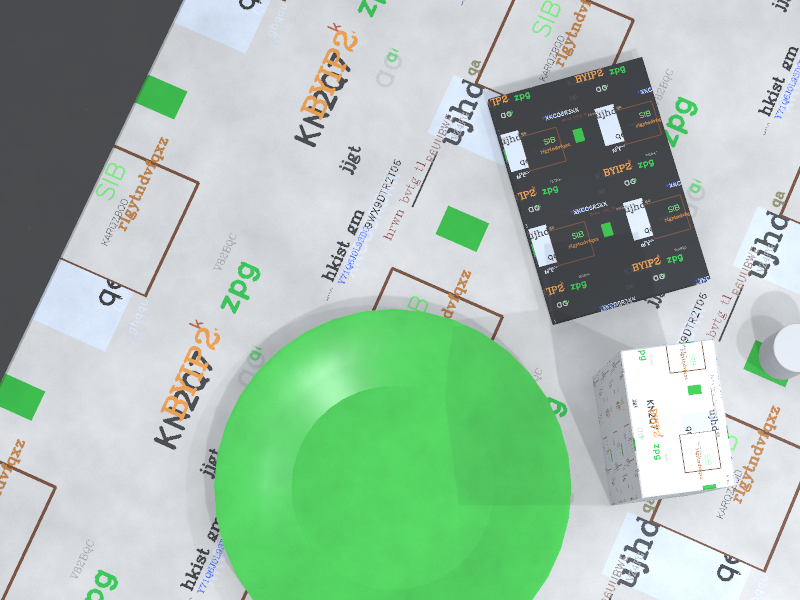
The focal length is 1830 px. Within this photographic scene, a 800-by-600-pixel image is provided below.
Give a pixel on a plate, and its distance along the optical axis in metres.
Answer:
[392, 467], 1.319 metres

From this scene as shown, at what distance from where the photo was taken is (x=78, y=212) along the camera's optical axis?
2.26 meters

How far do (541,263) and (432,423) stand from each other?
141 mm

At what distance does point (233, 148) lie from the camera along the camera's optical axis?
1.36m

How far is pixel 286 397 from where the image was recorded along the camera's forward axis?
131.7 centimetres

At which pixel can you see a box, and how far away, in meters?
(663,423), 1.154 meters

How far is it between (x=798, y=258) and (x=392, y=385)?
0.31 meters

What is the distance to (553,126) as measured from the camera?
134.3cm

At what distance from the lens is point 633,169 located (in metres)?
1.34

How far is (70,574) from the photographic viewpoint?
1313 mm

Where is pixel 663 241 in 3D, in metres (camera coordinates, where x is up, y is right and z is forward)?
(0.043, 0.192, 1.331)

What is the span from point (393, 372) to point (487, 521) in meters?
0.13

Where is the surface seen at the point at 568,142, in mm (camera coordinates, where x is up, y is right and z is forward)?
(116, 124, 1341)

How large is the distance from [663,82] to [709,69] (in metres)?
0.04

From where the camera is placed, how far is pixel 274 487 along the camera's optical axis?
1314 millimetres

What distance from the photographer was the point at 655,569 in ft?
4.31
